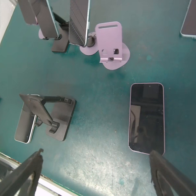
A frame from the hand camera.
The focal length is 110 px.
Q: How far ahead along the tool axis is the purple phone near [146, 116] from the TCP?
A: 137 millimetres
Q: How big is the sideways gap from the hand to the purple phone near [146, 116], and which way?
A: Right 115 millimetres
